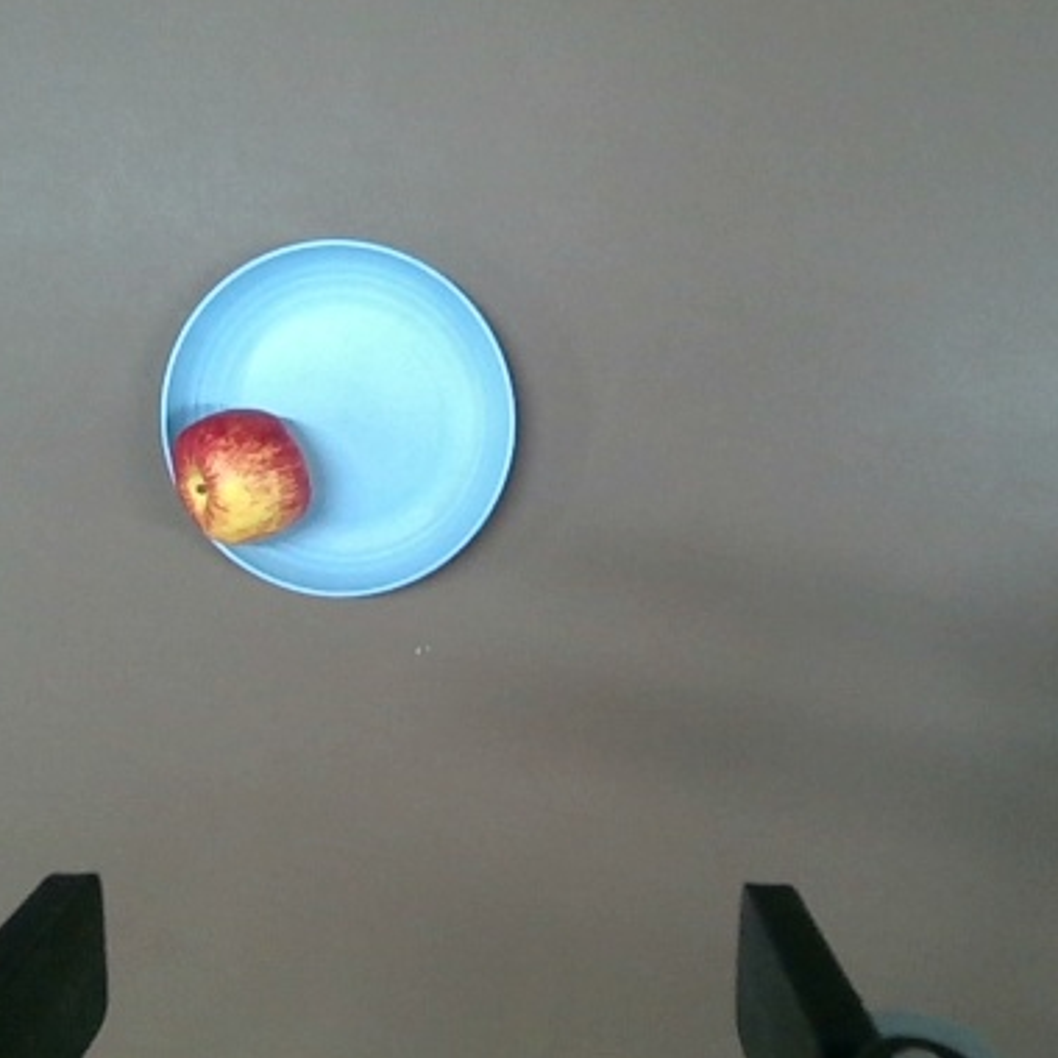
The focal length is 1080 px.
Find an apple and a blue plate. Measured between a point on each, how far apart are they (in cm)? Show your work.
Apple: at (238, 458), depth ≈ 56.7 cm
Blue plate: at (343, 338), depth ≈ 61.1 cm
Offset in the image plane ≈ 8.7 cm
Depth offset = 61.1 - 56.7 = 4.4 cm
Straight-line distance = sqrt(offset in the image plane^2 + depth offset^2) = sqrt(8.7^2 + 4.4^2) = 9.7 cm
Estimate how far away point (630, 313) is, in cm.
61.2
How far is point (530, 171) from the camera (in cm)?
60.2
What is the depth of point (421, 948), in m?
0.667
